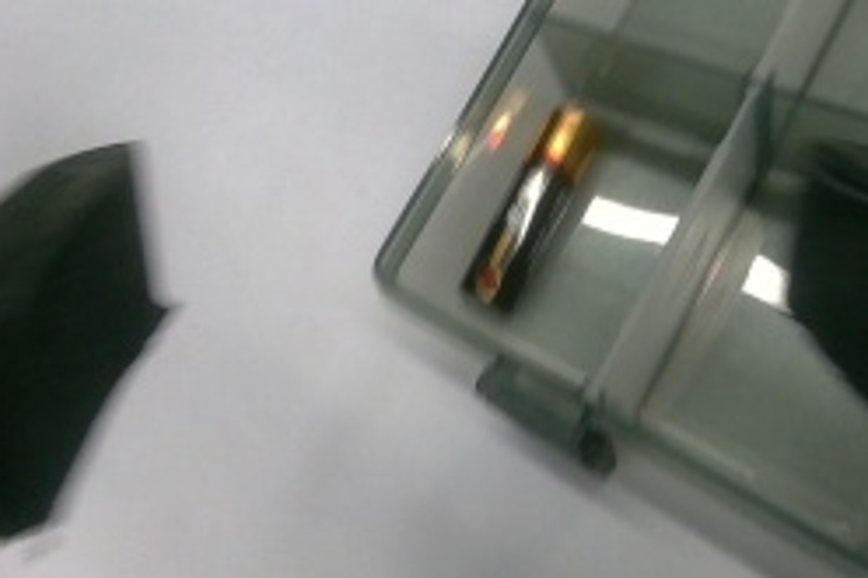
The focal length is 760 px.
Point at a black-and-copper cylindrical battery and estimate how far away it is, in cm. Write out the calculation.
Position in the image: (554, 166)
Opposite edges: (482, 303), (581, 114)
Apparent size = √((581 − 482)² + (303 − 114)²) = 213 px
Actual size ≈ 5.0 cm
Distance = focal length × actual size ÷ apparent size = 760 × 5.0 ÷ 213 = 17.8 cm
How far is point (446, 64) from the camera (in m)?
0.21
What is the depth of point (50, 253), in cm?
7.1
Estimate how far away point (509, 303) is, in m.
0.17
